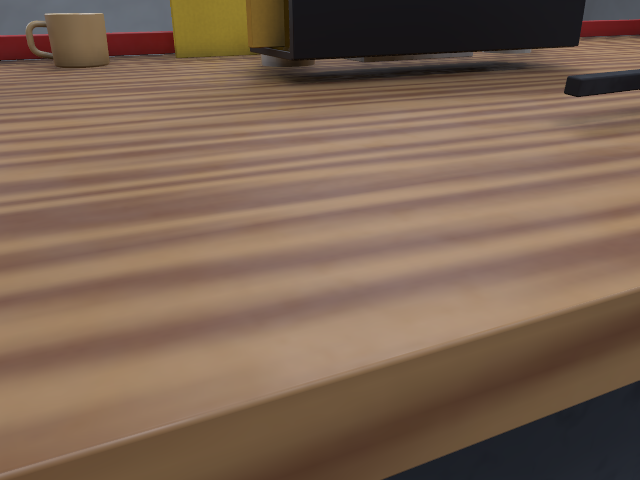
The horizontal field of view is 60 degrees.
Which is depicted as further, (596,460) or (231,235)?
(596,460)

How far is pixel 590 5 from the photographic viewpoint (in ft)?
18.723

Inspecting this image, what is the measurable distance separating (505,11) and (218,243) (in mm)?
768

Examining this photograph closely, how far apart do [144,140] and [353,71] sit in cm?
54.4

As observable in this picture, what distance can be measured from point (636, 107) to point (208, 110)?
0.453m

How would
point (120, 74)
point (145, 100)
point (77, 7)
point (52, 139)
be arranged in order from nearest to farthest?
point (52, 139)
point (145, 100)
point (120, 74)
point (77, 7)

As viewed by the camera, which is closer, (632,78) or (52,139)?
(52,139)

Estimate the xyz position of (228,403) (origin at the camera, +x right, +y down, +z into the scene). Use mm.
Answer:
(-26, 46, 157)

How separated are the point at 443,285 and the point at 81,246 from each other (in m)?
0.165

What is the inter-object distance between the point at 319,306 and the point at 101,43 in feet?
3.223

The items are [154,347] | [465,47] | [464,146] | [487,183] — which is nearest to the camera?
[154,347]

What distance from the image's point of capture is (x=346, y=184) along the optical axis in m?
0.346

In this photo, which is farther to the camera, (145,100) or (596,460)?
(145,100)

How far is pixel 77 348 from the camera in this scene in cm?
18.2

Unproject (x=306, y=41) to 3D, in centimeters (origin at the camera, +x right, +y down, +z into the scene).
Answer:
(-1.8, -26.3, 74.2)

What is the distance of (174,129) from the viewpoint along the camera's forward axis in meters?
0.504

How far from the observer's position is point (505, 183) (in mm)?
346

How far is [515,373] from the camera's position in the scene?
0.204 meters

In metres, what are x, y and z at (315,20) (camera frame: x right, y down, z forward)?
(-0.006, -0.289, 0.737)

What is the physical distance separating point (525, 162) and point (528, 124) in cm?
14.1

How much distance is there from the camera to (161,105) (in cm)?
62.5

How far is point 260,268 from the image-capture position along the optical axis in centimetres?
23.7

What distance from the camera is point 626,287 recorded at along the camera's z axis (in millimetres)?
219
